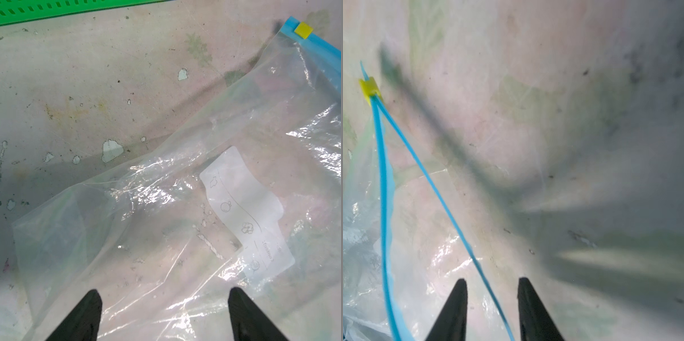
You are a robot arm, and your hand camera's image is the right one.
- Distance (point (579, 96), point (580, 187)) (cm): 3.2
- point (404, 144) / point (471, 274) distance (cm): 9.9
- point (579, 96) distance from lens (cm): 7.1
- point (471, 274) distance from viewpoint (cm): 13.4
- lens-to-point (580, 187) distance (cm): 8.0
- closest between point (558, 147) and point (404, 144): point (558, 147)
